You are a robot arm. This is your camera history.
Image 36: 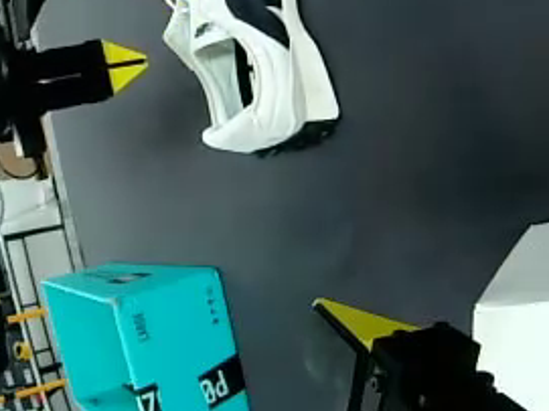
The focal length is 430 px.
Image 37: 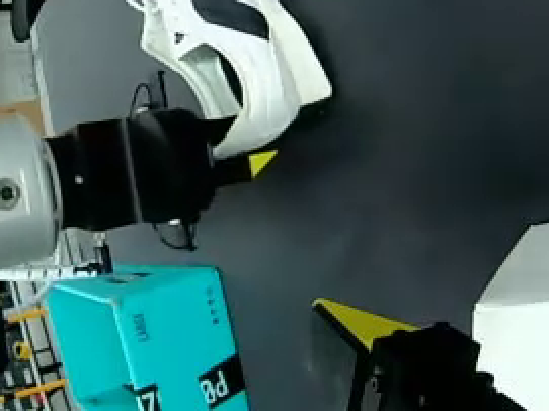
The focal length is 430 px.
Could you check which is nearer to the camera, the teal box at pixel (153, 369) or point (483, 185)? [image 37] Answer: Checking the teal box at pixel (153, 369) against point (483, 185), the one with less depth is point (483, 185).
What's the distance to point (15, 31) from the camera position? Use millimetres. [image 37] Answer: In camera coordinates, point (15, 31) has a depth of 2136 millimetres.
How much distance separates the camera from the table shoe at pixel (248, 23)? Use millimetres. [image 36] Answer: The depth of the table shoe at pixel (248, 23) is 333 millimetres.
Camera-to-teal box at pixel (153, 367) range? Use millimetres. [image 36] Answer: Seen from the camera, the teal box at pixel (153, 367) lies at a depth of 487 millimetres.
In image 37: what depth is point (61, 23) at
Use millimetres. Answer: Point (61, 23) lies at roughly 828 millimetres from the camera.
